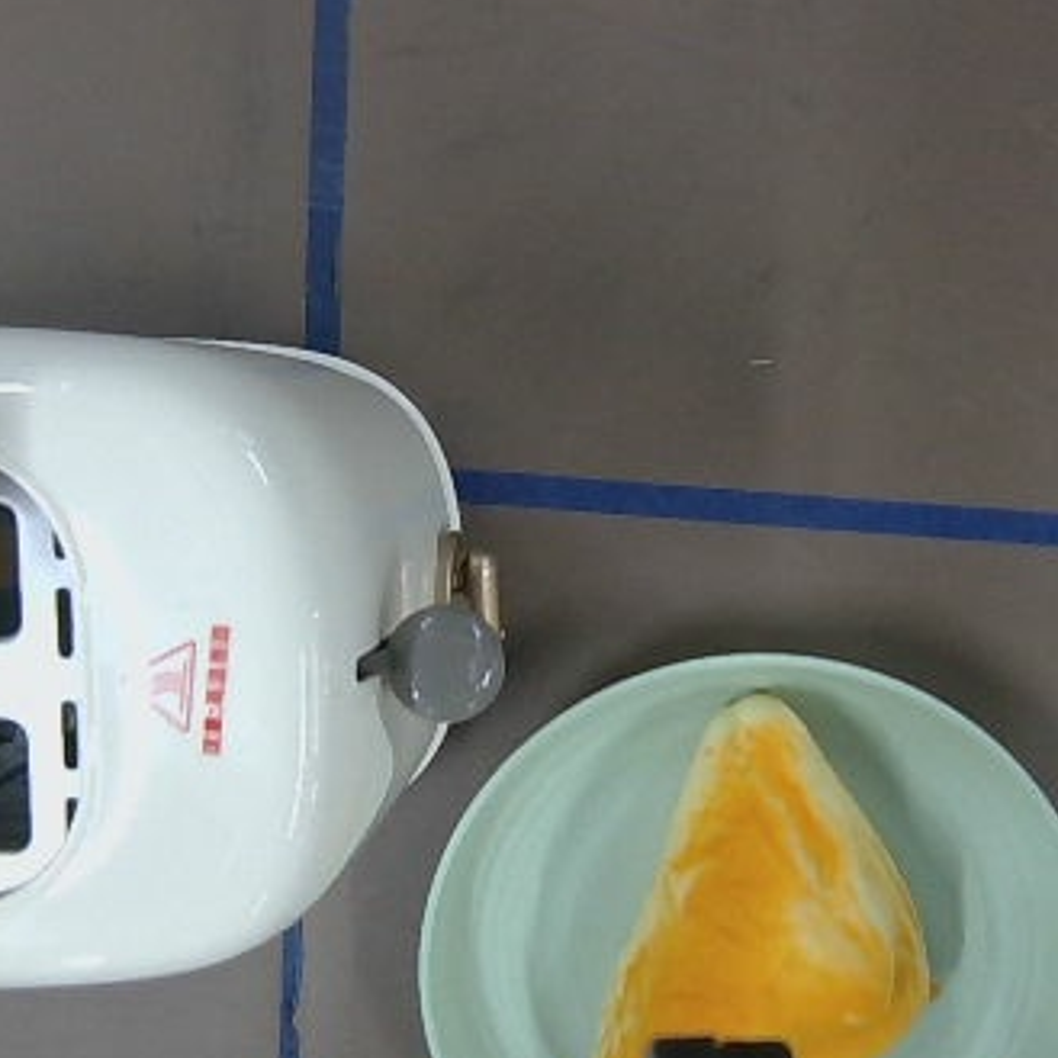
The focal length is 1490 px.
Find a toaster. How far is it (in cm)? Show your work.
Pixel: (91, 766)
Edge pixels: (36, 332), (36, 985)
Apparent size = 985 - 332 = 653 px
Actual size: about 12.8 cm
Distance from the camera = focal length * actual size / apparent size = 1490 * 12.8 / 653 = 29.2 cm
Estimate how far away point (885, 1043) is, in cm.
42.5
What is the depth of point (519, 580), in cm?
44.6
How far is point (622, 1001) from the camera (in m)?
0.432
